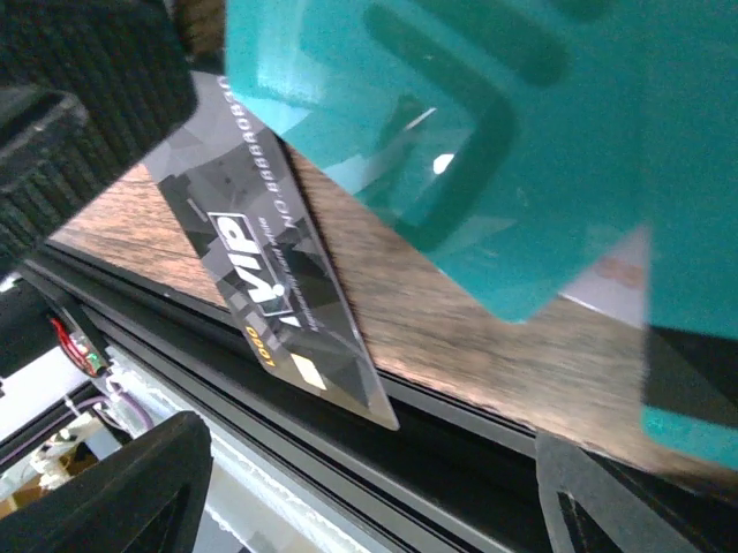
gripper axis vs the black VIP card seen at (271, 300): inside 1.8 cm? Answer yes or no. No.
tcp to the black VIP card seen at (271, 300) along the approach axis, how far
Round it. About 1 in.
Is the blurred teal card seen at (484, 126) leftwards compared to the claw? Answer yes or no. No.
